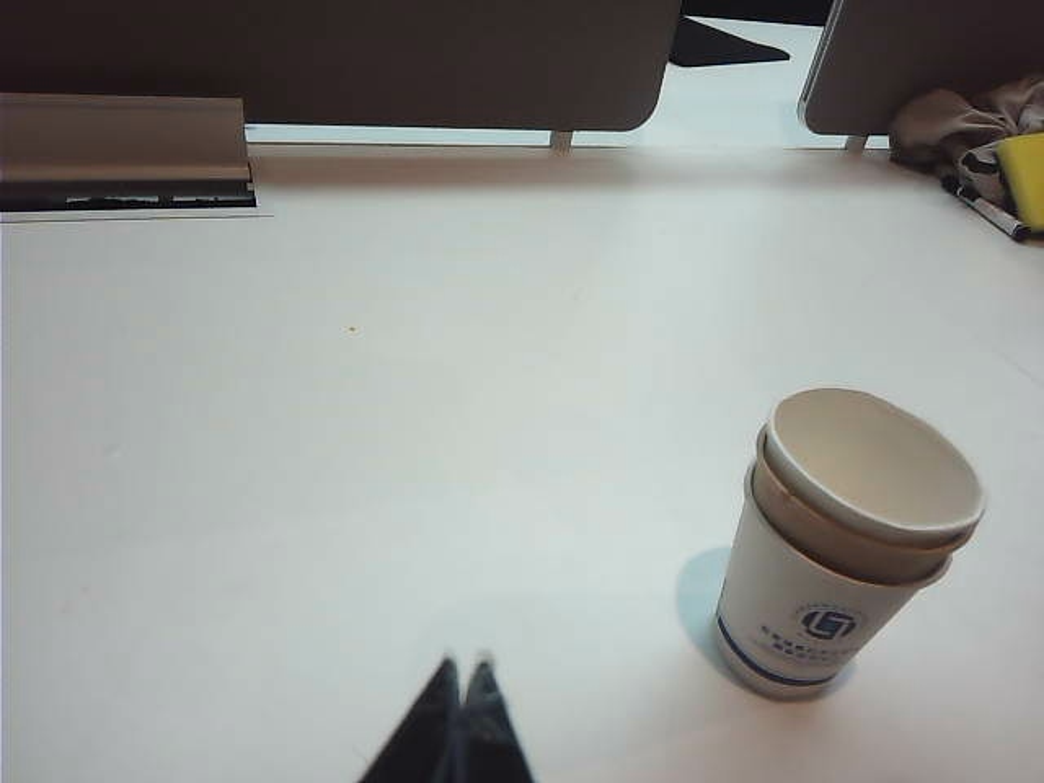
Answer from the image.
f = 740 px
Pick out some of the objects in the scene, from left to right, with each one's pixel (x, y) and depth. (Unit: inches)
white paper cup: [787, 622]; 10.9 in
white paper cup: [870, 465]; 10.6 in
brown cloth: [942, 131]; 33.6 in

